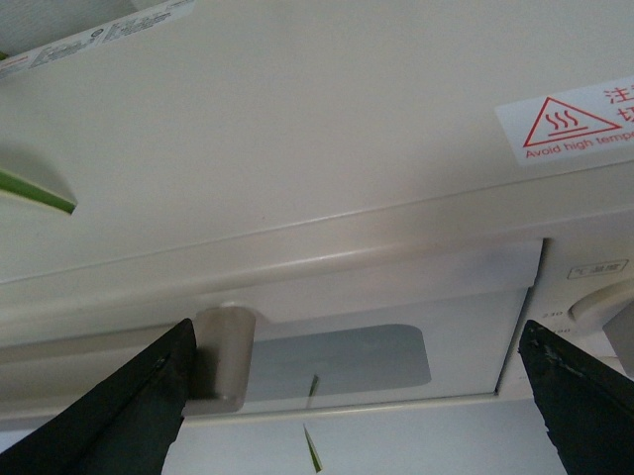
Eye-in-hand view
Relative to pixel [488, 198], how far back does pixel [155, 225] sit?

By about 2.6 centimetres.

distance camera pixel [109, 312]

Estimated at 11.1 centimetres.

Taking depth into account, what's the distance between pixel [488, 198] and pixel [109, 312]?

Straight line: 10.5 centimetres.

Q: distance between pixel [330, 226] and pixel [527, 338]?

My estimate is 5.7 centimetres.

Estimate how far from the lens pixel [559, 76] is.

Looks like 10.6 centimetres.

What's the camera depth reading for pixel [330, 226]?

10.0 centimetres or so.

Pixel [615, 81] — depth?

Estimated at 10.0 centimetres.

Camera distance of pixel [527, 338]?

It's 9.8 centimetres away.

